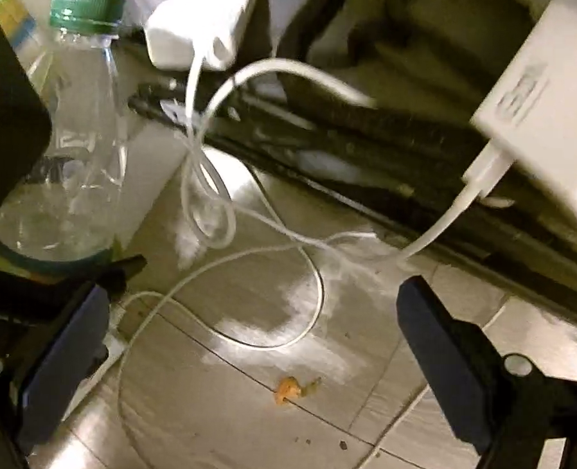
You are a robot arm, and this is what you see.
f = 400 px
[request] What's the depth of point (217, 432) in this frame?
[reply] ~31.1 cm.
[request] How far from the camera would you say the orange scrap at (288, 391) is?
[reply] ~31.0 cm.
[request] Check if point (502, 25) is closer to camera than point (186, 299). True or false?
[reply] True.
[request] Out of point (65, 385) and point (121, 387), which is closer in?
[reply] Point (65, 385).
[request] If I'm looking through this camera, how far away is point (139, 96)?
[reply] ~28.0 cm.
